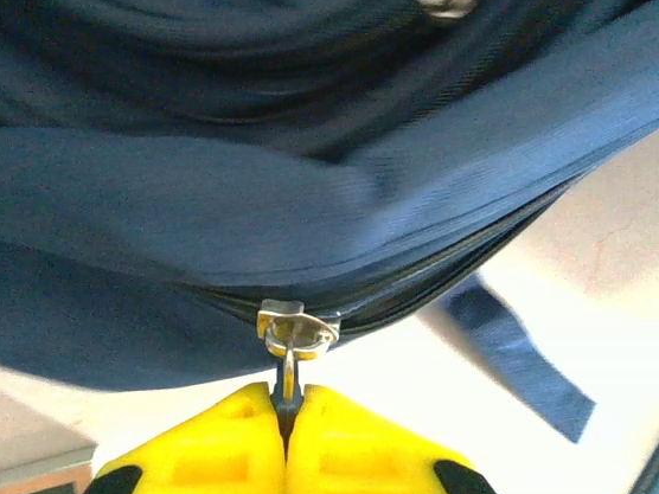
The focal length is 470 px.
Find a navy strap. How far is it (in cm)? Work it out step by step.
Location: (494, 331)
Opposite edges: (500, 377), (534, 346)
Span in the image = √((534 − 500)² + (377 − 346)²) = 46 px
True span ≈ 2.3 cm
Depth = focal length × true span ÷ span in the image = 470 × 2.3 ÷ 46 = 23.5 cm
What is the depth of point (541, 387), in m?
0.222
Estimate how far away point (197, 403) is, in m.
0.193
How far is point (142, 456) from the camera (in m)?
0.067
